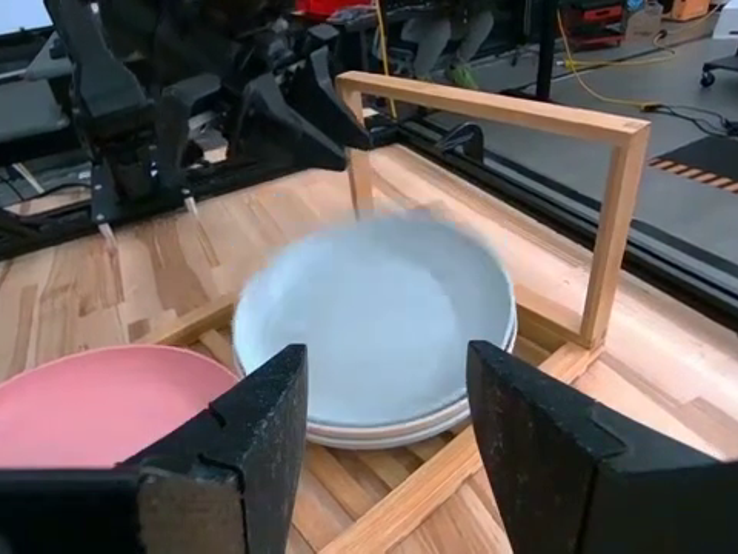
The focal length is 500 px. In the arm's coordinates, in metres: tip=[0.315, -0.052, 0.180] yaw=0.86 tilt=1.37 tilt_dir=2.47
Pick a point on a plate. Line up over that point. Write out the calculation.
Plate: at (388, 287)
Going straight down, the gripper lands: below the image
Offset right in the image ≈ 0.003 m
Offset up in the image ≈ 0.256 m
Image right, in the arm's axes = (cos(yaw), sin(yaw)) = (cos(0.86), sin(0.86)) = (0.652, 0.758)
Image up, in the arm's axes = (-sin(yaw), cos(yaw)) = (-0.758, 0.652)
Move = offset right × image right + offset up × image up = 0.003 × (0.652, 0.758) + 0.256 × (-0.758, 0.652) = (-0.192, 0.169) m
Target = tip + move = (0.315, -0.052) + (-0.192, 0.169) = (0.123, 0.117) m
Length of the move = √((-0.192)² + 0.169²) = 0.256 m
Lined up already (within 0.02 m)? 0.256 ≥ 0.02, so no
